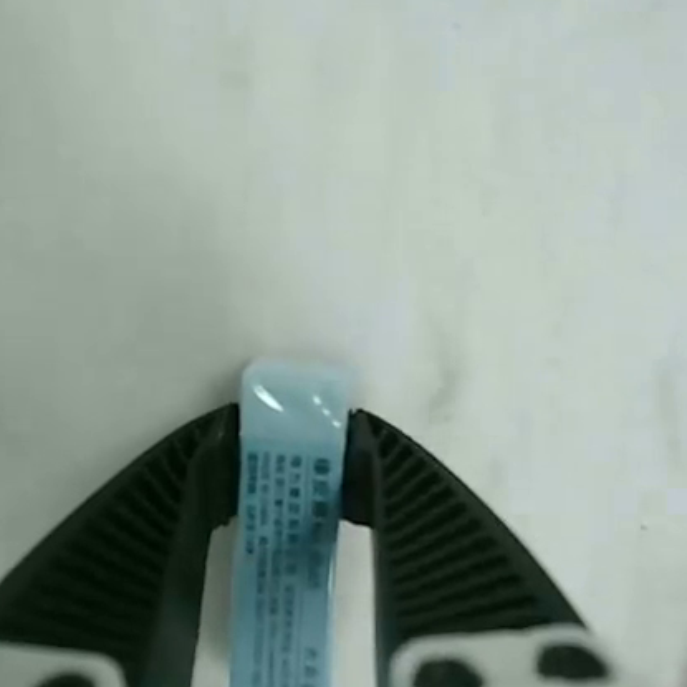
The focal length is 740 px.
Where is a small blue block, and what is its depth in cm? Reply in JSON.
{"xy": [293, 512], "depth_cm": 13.2}
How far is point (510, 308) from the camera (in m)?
0.148
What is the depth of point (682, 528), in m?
0.157
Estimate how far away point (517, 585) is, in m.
0.095
